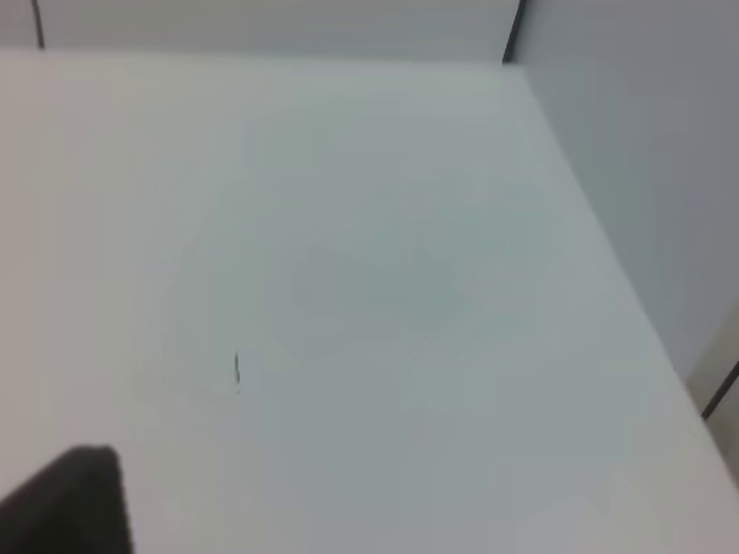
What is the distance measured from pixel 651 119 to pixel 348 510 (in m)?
0.353

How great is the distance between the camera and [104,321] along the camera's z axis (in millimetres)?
542

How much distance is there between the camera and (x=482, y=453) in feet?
1.657

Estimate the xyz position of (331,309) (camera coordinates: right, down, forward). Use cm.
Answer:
(-2.5, 2.1, 57.5)

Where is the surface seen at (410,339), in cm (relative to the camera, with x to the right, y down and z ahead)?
(2.6, 4.0, 56.5)

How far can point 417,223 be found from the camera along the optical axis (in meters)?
0.655

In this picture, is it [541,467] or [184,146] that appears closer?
[541,467]

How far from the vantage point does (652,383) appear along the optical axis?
56.6 centimetres

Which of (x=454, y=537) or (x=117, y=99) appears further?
(x=117, y=99)

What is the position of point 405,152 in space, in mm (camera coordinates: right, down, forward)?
(30, -104, 723)

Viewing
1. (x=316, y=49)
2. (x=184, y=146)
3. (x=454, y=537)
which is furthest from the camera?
(x=316, y=49)

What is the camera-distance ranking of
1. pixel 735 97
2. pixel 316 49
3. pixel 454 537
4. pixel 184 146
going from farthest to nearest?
pixel 316 49 → pixel 184 146 → pixel 735 97 → pixel 454 537

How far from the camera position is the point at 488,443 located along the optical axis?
0.511 m

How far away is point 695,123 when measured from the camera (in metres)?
0.566

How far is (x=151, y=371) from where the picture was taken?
0.518 m

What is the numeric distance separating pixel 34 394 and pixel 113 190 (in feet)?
0.617

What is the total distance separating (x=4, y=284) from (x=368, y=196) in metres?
0.263

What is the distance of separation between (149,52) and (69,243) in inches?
9.15

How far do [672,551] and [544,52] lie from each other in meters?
0.475

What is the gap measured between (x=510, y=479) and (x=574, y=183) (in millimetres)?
314

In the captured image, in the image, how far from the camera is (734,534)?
0.489 metres

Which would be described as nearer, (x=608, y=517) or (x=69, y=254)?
(x=608, y=517)

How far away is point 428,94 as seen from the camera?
2.610 feet
